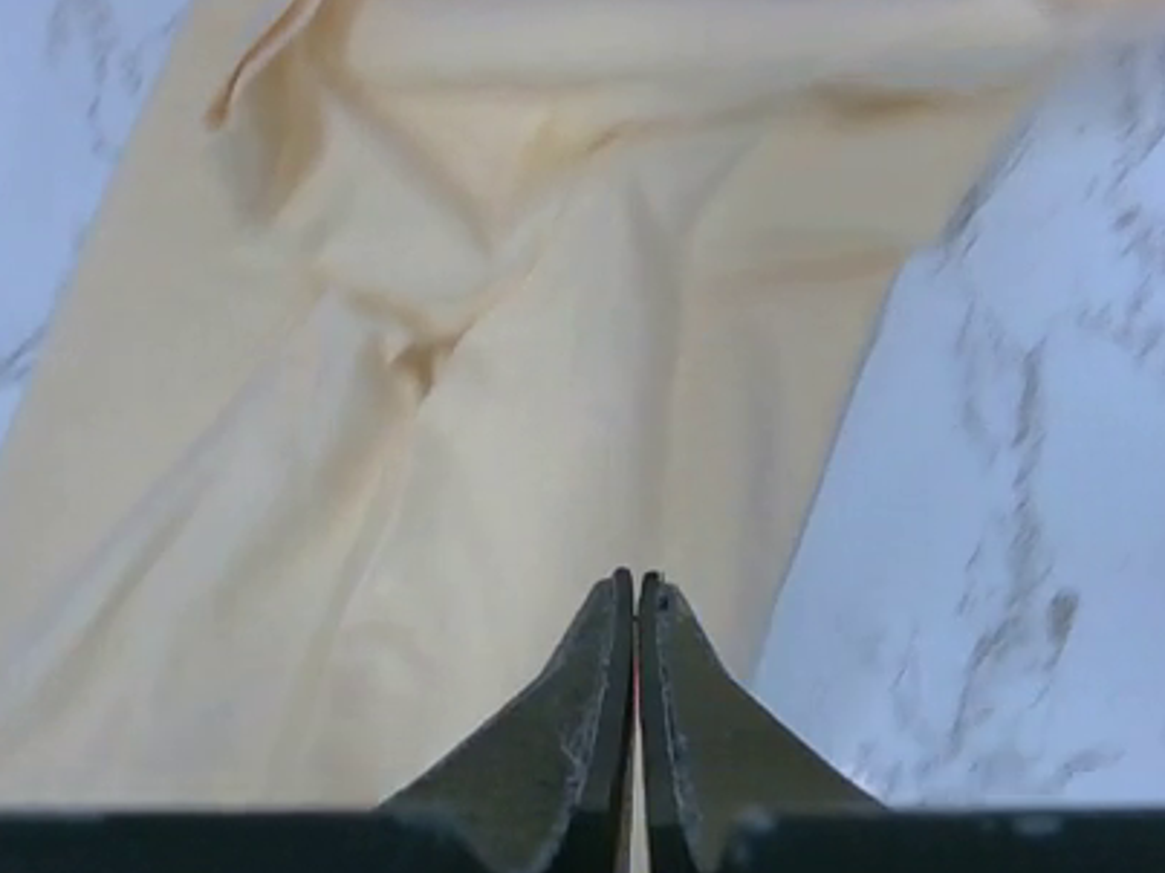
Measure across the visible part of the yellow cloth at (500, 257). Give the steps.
Real size ~ 22.5 cm
Opposite edges: (151, 104), (839, 406)
Apparent size = sqrt((839 - 151)**2 + (406 - 104)**2) = 751 px
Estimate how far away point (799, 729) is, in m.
0.314
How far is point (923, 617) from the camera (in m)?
0.313
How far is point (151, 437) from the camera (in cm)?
33.2
